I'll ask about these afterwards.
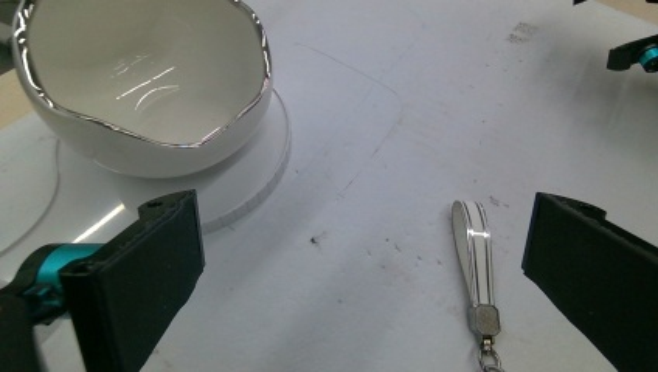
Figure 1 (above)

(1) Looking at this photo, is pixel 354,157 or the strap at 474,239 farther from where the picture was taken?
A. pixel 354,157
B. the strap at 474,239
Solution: A. pixel 354,157
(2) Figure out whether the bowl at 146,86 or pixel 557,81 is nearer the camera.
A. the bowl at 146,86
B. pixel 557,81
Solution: A. the bowl at 146,86
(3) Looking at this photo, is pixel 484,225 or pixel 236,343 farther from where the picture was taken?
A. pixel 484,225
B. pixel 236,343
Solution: A. pixel 484,225
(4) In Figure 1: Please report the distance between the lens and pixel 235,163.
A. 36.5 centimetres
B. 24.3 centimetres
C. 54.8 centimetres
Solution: B. 24.3 centimetres
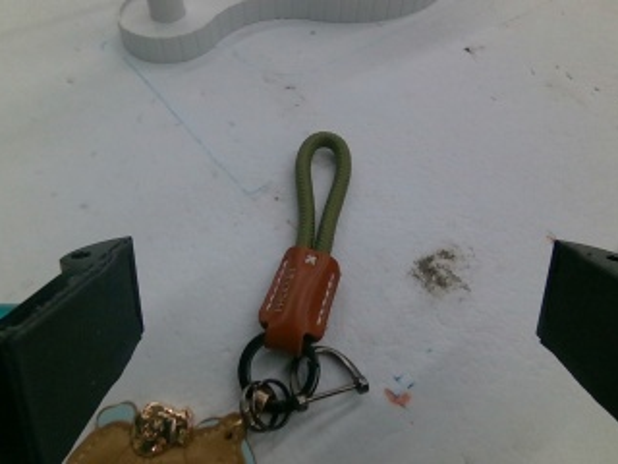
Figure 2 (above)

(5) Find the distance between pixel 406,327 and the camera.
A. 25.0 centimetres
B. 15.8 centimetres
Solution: B. 15.8 centimetres
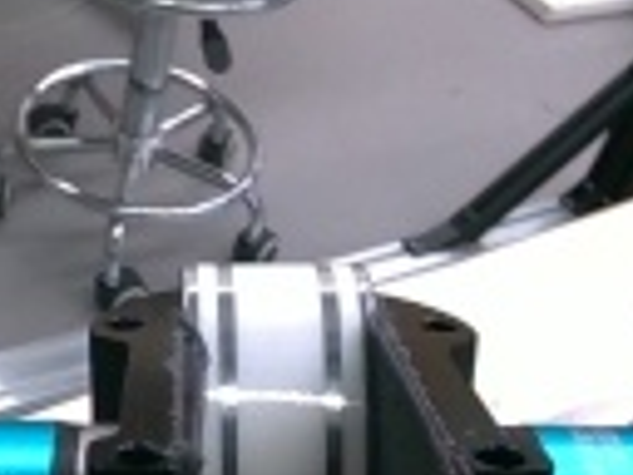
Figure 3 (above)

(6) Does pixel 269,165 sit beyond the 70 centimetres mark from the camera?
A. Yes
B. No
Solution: A. Yes
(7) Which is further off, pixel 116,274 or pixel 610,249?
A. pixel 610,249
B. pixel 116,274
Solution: B. pixel 116,274
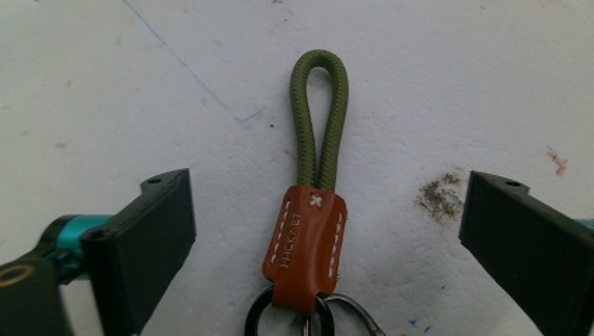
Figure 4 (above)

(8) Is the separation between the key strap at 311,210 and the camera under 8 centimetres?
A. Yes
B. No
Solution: B. No
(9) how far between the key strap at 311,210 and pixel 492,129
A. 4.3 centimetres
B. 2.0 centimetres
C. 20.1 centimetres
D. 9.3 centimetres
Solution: D. 9.3 centimetres
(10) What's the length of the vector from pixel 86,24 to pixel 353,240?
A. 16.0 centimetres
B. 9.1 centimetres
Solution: A. 16.0 centimetres
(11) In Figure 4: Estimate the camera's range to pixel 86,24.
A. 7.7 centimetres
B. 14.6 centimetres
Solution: B. 14.6 centimetres
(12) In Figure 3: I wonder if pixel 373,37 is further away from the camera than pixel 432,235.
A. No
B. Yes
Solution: B. Yes
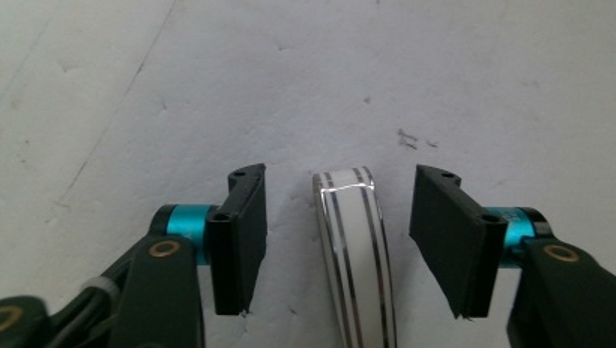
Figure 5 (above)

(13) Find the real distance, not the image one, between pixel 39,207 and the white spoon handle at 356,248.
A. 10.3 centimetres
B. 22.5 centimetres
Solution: A. 10.3 centimetres
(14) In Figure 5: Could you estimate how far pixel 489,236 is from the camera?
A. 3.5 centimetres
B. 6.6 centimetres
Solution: B. 6.6 centimetres
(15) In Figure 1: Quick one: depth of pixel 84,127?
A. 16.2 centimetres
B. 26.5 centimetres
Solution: A. 16.2 centimetres
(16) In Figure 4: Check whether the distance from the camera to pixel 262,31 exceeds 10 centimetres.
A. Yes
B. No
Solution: A. Yes
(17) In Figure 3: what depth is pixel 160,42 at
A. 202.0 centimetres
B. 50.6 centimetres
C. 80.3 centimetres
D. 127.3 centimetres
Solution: D. 127.3 centimetres
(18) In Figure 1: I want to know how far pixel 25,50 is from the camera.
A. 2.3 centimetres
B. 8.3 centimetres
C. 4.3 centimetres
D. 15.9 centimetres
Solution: D. 15.9 centimetres
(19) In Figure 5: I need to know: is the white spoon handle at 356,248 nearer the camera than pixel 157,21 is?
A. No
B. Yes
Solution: B. Yes
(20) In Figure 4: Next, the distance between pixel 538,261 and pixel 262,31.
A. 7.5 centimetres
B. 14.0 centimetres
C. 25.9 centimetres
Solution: B. 14.0 centimetres
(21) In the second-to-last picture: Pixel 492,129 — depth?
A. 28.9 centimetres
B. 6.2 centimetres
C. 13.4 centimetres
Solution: C. 13.4 centimetres
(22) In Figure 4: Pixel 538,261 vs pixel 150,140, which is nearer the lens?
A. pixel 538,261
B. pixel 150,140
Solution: A. pixel 538,261
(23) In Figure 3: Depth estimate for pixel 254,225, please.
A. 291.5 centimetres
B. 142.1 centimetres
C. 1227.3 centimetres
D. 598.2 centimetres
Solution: B. 142.1 centimetres
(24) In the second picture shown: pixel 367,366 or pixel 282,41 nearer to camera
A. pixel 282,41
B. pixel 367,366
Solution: B. pixel 367,366
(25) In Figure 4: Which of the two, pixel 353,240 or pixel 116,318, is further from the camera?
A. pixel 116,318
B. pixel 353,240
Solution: B. pixel 353,240
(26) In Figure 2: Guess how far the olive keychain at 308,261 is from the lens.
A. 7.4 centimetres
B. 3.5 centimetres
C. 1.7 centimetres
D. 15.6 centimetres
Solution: D. 15.6 centimetres
